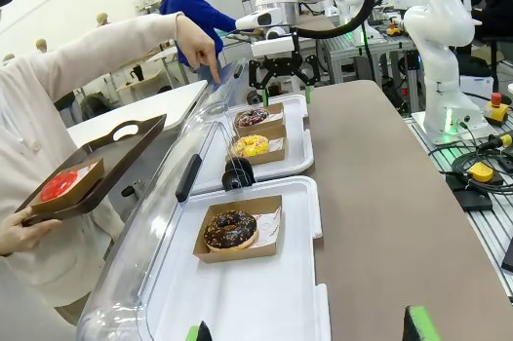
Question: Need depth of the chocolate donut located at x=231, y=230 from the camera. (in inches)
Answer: 23.1

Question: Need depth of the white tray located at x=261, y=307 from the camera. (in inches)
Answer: 19.0

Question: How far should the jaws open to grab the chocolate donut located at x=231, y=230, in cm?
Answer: 9.3

